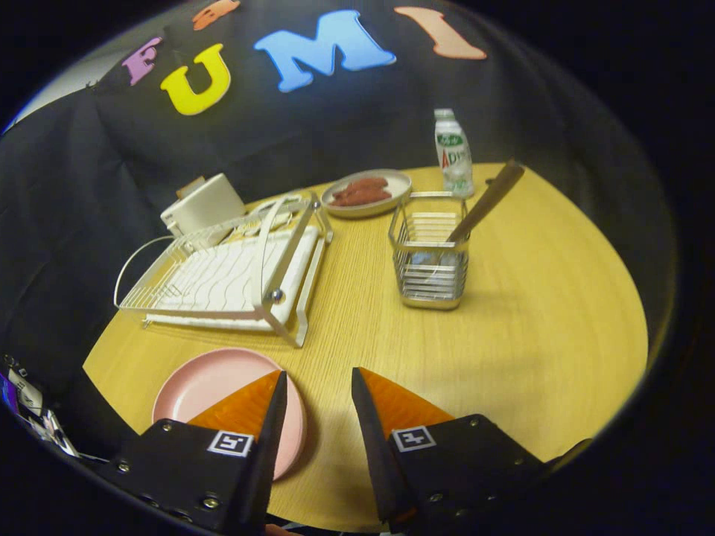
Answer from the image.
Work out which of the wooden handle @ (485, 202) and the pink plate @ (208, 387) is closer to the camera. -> The wooden handle.
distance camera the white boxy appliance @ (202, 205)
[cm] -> About 49.2 cm.
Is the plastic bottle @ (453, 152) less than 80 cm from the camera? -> Yep.
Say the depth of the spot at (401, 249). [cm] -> About 22.1 cm.
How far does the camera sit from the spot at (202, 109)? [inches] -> About 19.6 in.
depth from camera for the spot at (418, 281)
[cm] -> About 26.5 cm.
